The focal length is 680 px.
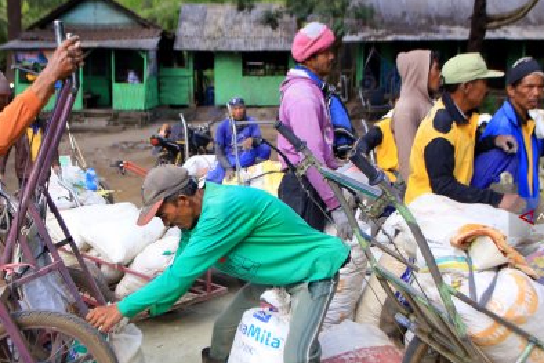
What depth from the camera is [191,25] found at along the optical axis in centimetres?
2221

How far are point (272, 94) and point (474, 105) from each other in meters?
19.3

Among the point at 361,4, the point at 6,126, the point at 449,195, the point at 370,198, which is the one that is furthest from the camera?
the point at 361,4

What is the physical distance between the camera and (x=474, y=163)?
383 centimetres

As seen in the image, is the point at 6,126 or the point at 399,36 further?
the point at 399,36

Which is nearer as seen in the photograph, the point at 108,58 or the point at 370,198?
the point at 370,198

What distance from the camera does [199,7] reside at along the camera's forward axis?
22.7m

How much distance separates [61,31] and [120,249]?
8.08 feet

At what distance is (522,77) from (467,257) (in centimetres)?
141

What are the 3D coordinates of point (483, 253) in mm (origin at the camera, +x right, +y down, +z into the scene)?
(849, 291, 2798)

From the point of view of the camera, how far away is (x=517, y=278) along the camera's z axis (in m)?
2.76

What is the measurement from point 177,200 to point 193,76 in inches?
834

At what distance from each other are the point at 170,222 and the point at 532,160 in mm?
2153

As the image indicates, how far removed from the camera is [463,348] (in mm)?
2766

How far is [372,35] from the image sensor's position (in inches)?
798

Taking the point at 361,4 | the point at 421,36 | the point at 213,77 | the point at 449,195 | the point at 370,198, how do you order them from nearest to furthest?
the point at 370,198, the point at 449,195, the point at 361,4, the point at 421,36, the point at 213,77

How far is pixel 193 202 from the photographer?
2.71 metres

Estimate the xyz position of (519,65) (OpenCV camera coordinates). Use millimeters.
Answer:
(1363, -636, 3915)

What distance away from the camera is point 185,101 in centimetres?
2345

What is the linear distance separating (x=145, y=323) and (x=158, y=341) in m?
0.32

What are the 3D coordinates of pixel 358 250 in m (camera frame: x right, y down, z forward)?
(0.52, 0.42, 4.19)

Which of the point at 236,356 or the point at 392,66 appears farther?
the point at 392,66

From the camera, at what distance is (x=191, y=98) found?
2337 centimetres
